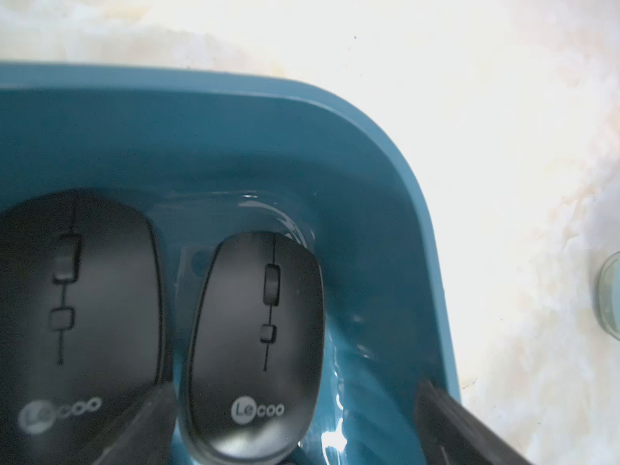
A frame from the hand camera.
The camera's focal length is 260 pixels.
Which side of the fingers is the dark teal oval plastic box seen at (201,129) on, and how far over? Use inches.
1in left.

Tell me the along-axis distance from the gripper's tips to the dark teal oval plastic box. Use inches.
1in.

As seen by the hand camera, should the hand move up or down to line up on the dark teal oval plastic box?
Up.

